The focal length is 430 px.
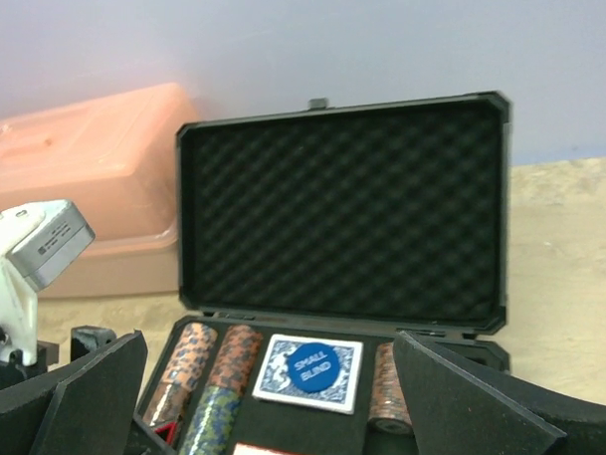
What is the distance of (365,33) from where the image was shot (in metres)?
0.52

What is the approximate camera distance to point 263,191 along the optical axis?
1.531 feet

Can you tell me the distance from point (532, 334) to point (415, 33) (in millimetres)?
350

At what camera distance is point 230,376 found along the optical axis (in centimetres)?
39.5

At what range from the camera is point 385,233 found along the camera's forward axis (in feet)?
1.41

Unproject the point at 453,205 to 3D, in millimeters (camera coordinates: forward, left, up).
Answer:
(407, -138, 20)

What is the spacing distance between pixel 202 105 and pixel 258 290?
0.948 ft

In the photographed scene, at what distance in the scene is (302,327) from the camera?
1.423ft

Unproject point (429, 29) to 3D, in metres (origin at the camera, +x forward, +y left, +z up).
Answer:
(0.504, -0.144, 0.226)

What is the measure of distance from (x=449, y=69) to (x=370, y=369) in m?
0.37

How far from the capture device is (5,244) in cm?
17.7

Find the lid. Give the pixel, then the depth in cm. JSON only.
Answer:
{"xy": [345, 210], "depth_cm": 44.0}

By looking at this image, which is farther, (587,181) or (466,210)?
(587,181)

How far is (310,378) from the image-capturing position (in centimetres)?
38.2

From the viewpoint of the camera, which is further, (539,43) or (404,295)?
(539,43)

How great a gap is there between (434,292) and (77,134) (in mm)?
454

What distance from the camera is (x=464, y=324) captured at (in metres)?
0.40

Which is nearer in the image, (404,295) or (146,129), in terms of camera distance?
(404,295)
